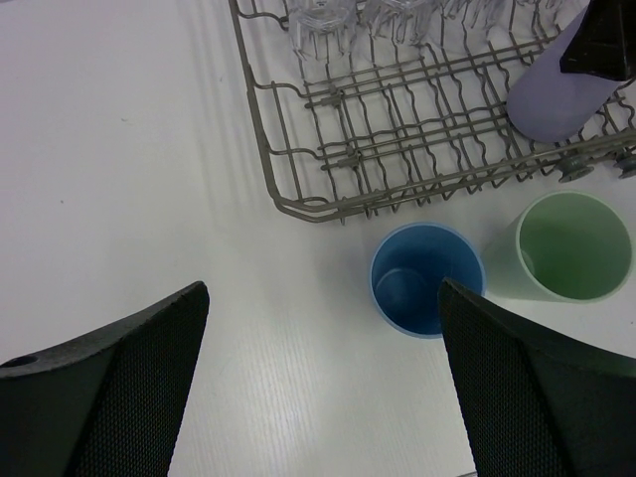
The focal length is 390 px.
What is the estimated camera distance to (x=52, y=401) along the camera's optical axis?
0.215 ft

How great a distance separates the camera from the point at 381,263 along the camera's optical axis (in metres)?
0.35

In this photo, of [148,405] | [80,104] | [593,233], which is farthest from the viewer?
[80,104]

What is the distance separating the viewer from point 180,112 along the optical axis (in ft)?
1.56

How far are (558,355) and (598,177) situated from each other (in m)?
0.45

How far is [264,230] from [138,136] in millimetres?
199

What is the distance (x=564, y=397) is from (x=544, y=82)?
39.3cm

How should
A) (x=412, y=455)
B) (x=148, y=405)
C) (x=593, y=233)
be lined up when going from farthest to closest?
1. (x=412, y=455)
2. (x=593, y=233)
3. (x=148, y=405)

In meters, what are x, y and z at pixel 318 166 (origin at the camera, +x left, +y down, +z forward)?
(0.006, -0.084, 0.446)

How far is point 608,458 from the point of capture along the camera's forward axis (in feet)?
0.21

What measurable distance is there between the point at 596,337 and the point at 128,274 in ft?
1.64

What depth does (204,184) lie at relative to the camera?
451 mm

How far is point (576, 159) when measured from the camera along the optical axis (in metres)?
0.34

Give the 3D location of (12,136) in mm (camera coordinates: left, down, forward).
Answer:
(387, -129, 479)

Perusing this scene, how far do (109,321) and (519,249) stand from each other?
40.9cm

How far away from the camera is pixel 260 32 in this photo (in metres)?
0.49

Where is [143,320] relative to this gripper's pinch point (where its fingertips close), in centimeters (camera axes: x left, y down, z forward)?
(4.6, 0.3, -4.6)

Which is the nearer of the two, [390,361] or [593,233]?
[593,233]

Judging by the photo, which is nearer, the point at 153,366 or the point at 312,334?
the point at 153,366

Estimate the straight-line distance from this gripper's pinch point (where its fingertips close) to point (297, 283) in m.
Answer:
0.27

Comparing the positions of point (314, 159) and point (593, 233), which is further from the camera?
point (314, 159)

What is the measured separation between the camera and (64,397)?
0.225 feet

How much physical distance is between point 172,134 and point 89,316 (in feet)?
0.75

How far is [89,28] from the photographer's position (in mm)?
510

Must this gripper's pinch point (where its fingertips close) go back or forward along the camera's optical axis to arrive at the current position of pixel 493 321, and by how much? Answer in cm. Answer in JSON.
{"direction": "back", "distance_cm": 4.9}

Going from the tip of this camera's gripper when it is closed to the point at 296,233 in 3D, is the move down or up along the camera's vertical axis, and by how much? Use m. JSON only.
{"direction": "up", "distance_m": 0.026}

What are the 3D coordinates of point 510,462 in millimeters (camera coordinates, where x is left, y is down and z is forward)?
(-44, 53, 91)
